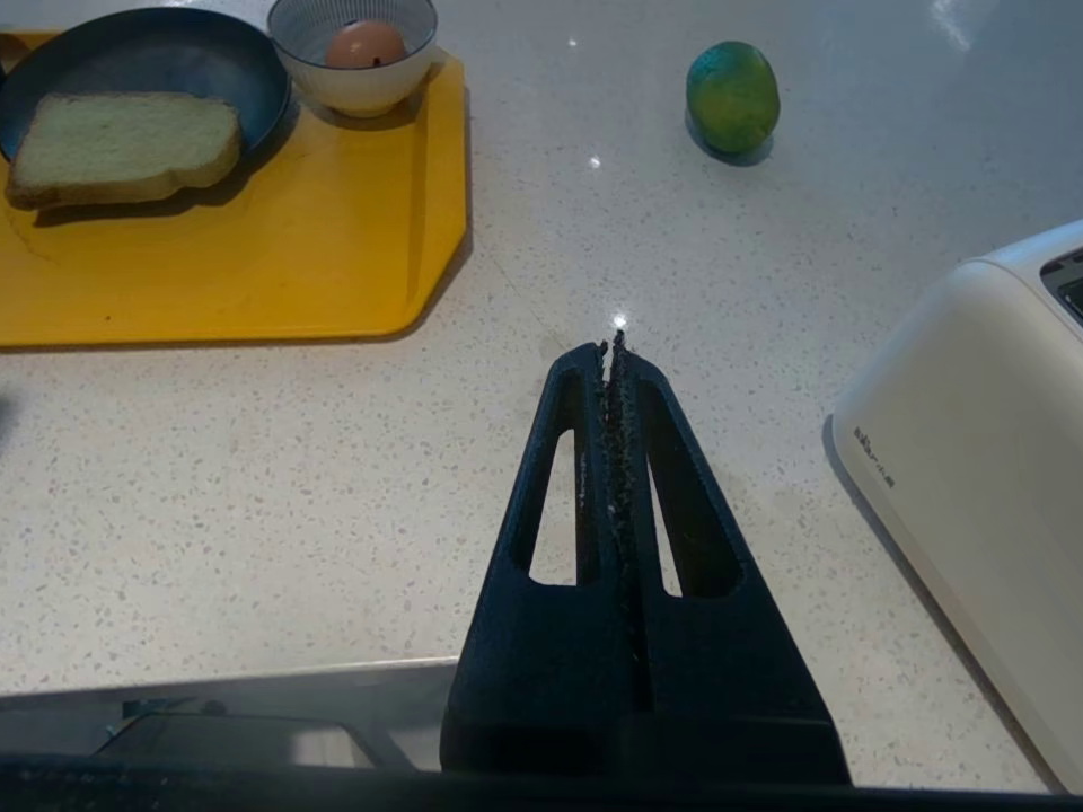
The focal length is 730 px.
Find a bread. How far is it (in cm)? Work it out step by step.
Pixel: (116, 148)
Edges: (17, 152), (239, 147)
Apparent size = sqrt((239 - 17)**2 + (152 - 147)**2) = 222 px
Real size ~ 13.3 cm
Depth = focal length * real size / apparent size = 730 * 13.3 / 222 = 43.7 cm
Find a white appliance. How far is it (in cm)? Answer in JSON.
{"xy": [1044, 415], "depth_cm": 27.2}
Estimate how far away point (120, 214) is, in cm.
48.0
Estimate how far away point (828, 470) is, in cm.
41.9
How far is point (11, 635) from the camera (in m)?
0.348
